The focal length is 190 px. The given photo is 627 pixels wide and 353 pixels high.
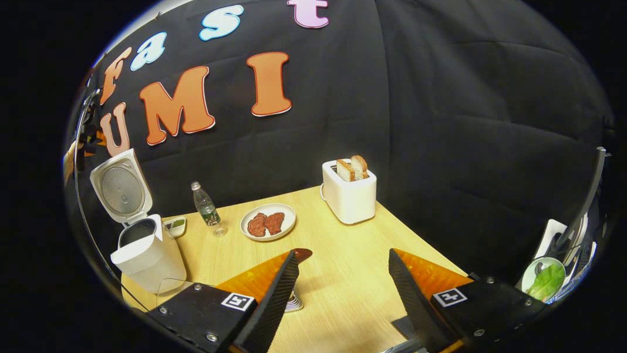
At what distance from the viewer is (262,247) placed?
0.50m

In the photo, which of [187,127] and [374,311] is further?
[187,127]

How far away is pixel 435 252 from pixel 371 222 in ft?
0.70

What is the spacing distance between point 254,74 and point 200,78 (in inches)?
8.83

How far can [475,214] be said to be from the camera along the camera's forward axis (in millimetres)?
504

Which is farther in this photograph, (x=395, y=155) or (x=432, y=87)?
(x=395, y=155)

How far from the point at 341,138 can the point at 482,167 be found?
1.937 ft

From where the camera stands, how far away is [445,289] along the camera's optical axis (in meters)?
0.06

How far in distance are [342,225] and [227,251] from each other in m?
0.37

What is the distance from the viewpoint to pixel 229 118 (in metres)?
0.64

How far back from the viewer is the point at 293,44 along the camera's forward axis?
566 mm

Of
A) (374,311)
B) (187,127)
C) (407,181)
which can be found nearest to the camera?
(374,311)

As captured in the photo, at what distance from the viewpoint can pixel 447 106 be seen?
508 mm

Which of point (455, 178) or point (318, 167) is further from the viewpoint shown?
point (318, 167)

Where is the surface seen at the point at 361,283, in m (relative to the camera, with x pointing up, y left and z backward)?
(-0.260, -0.093, -0.331)

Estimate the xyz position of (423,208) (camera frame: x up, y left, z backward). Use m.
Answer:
(-0.172, -0.499, -0.745)

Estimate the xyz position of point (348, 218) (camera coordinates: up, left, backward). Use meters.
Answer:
(-0.135, -0.097, -0.513)

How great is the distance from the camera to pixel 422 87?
56.9 cm

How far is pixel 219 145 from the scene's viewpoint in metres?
0.68

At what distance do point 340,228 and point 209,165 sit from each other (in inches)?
22.90

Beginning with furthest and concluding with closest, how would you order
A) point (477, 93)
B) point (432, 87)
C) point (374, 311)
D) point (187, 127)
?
point (187, 127) → point (432, 87) → point (477, 93) → point (374, 311)

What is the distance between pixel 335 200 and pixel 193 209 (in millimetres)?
672

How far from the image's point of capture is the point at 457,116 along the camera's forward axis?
1.596 ft
